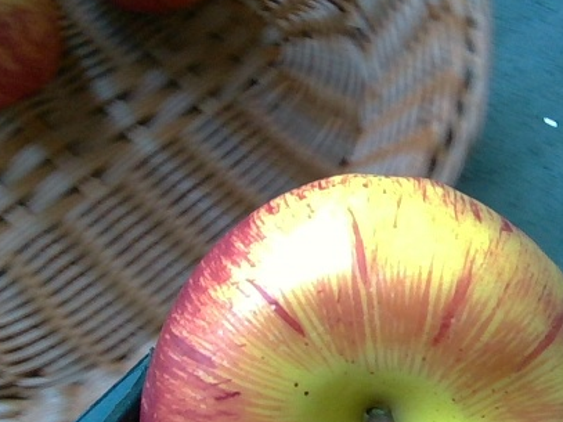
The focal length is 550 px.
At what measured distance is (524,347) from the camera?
2.47 inches

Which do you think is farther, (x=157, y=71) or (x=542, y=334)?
(x=157, y=71)

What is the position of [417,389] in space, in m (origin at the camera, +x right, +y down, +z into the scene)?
(0.017, 0.022, 0.066)

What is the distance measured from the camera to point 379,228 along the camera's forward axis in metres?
0.07

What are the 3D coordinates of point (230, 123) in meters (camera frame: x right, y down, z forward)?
(-0.023, -0.039, 0.253)

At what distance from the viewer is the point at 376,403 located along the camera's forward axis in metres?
0.07

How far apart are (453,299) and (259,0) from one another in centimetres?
23.9

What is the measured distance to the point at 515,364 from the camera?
0.206 ft

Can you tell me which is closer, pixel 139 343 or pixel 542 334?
pixel 542 334

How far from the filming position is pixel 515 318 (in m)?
0.06

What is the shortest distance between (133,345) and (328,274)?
0.17 metres

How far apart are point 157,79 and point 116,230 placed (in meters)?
0.07

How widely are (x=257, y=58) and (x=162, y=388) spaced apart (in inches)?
8.48

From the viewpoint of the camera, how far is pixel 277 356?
6.5 centimetres

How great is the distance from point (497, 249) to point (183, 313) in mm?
41

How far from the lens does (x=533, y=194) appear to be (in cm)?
29.3

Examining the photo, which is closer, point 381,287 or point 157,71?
point 381,287

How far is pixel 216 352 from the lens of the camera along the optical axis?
0.07m

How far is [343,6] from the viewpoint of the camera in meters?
0.28

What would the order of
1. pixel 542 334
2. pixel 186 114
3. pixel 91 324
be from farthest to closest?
1. pixel 186 114
2. pixel 91 324
3. pixel 542 334

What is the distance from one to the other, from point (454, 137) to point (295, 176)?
0.08 metres

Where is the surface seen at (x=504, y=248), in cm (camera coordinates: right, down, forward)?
(2.8, 0.5, 6.8)

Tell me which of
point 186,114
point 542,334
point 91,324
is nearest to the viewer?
point 542,334
